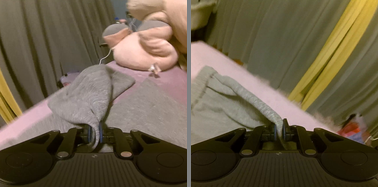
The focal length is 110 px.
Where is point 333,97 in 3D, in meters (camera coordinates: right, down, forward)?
(0.492, 0.042, 1.007)

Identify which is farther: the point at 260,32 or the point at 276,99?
the point at 260,32

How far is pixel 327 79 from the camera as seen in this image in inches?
35.73

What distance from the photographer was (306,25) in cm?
71.2

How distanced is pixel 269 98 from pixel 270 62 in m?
0.726

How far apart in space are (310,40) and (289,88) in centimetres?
50.0

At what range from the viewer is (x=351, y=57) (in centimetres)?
74.9

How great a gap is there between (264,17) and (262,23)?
63 millimetres

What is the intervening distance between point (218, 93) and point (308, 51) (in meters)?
0.782

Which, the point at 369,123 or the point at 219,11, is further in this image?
the point at 369,123

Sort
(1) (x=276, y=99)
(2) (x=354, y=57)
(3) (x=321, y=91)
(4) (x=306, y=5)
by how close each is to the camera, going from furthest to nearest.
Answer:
(3) (x=321, y=91) > (2) (x=354, y=57) > (4) (x=306, y=5) > (1) (x=276, y=99)

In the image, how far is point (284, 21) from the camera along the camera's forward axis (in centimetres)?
72.3

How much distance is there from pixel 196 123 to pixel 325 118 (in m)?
1.227

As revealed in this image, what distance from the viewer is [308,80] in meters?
0.963

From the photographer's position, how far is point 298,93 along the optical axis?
106.7 centimetres

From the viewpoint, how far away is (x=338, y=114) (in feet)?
3.601

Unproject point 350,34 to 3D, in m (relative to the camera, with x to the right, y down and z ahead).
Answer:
(0.545, -0.483, 0.661)

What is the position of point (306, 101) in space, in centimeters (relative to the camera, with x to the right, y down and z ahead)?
(21.8, 7.9, 105.3)

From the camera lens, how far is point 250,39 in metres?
0.855

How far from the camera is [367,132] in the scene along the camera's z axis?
2.817 ft

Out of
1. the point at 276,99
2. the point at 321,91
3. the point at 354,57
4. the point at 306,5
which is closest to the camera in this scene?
the point at 276,99

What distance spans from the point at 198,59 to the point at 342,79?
40.42 inches

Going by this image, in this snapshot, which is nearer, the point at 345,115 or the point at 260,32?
the point at 260,32
